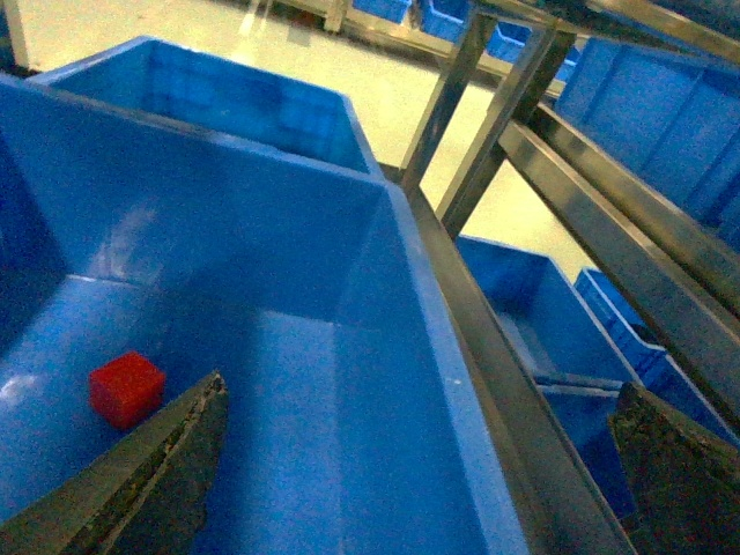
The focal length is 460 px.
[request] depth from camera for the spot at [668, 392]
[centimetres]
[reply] 104 centimetres
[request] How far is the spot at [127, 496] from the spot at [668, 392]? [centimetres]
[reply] 122 centimetres
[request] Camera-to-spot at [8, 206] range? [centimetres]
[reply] 38 centimetres
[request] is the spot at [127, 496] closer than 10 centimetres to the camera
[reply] yes
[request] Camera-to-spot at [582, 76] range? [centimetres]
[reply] 83 centimetres
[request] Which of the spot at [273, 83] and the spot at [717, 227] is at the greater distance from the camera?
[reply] the spot at [273, 83]
